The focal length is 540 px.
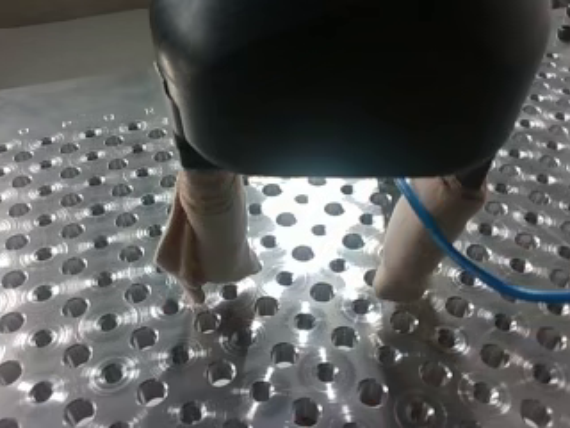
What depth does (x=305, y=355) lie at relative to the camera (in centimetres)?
16.3

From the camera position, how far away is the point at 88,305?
18.0 cm

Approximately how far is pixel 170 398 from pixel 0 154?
156 mm

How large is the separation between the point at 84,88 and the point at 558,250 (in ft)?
0.79

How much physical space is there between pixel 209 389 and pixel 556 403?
0.10m

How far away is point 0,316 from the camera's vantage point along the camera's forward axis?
0.580 ft

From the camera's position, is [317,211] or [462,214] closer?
[462,214]

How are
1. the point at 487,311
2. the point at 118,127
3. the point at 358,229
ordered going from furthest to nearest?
the point at 118,127, the point at 358,229, the point at 487,311

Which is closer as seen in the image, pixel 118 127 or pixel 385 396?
pixel 385 396

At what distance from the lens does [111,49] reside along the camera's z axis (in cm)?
190.0

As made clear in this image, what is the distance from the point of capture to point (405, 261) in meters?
0.15

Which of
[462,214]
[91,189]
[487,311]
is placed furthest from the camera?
[91,189]

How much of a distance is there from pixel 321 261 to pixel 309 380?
4.9 cm

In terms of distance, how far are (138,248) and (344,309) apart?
0.08 metres

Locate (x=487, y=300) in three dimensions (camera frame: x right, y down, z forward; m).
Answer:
(0.067, 0.029, 0.178)

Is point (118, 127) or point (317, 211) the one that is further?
point (118, 127)

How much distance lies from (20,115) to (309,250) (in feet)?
0.56

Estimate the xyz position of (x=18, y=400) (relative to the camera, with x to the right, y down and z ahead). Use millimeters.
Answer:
(-76, 53, 154)

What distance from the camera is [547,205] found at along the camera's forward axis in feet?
0.70

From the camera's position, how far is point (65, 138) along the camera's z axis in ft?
0.84

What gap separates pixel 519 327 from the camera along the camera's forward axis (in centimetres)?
16.9

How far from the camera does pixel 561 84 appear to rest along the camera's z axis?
0.29 m

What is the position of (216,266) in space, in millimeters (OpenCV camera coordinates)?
(-19, 14, 148)
